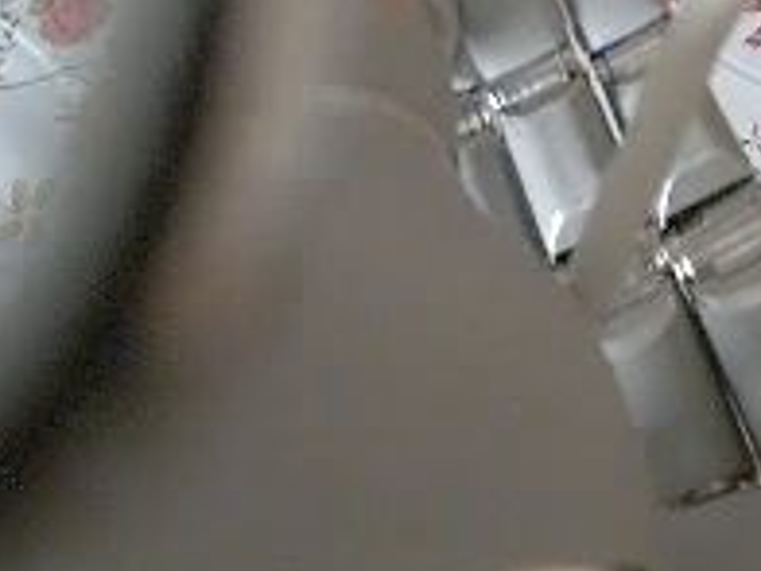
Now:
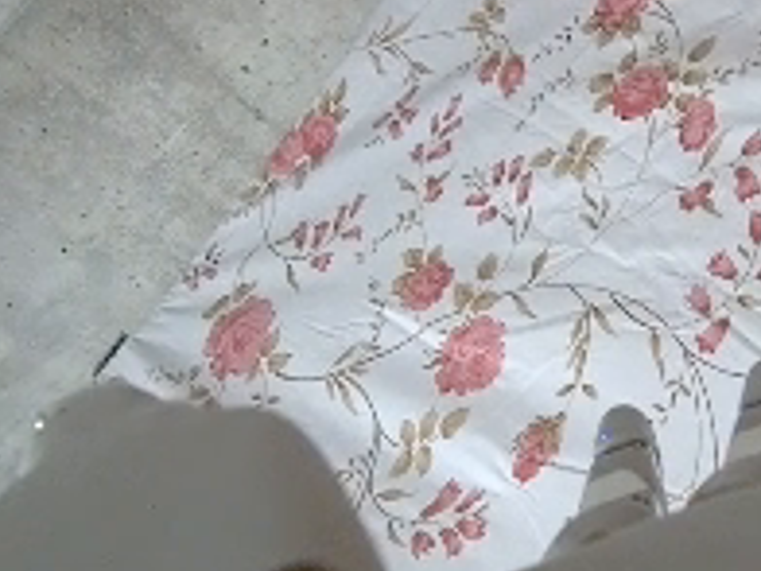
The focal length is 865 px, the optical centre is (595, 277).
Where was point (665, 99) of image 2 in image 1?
out of view
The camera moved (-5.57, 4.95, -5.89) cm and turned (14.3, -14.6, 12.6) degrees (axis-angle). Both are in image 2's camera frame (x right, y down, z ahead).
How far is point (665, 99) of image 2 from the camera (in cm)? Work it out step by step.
Match in image 1: out of view, so can't triangulate
Estimated depth ≈ 66.8 cm
